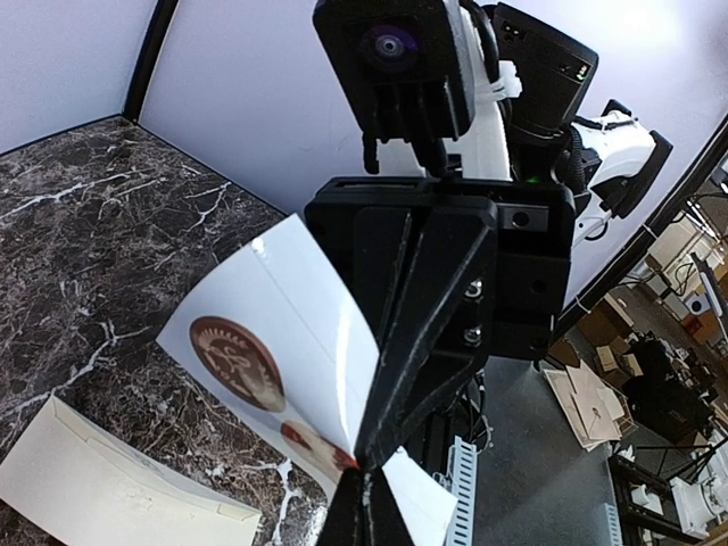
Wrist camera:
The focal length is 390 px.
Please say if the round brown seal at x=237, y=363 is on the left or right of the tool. Should be left.
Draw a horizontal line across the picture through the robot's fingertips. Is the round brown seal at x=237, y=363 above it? Yes.
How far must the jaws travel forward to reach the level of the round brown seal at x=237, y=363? 0.9 cm in the pointing direction.
